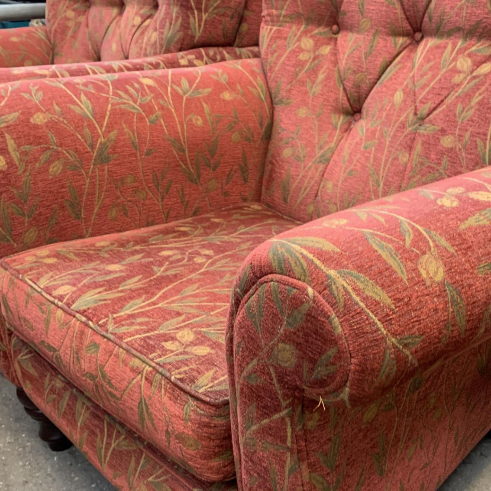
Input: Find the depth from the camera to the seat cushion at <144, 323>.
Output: Approximately 109.6cm.
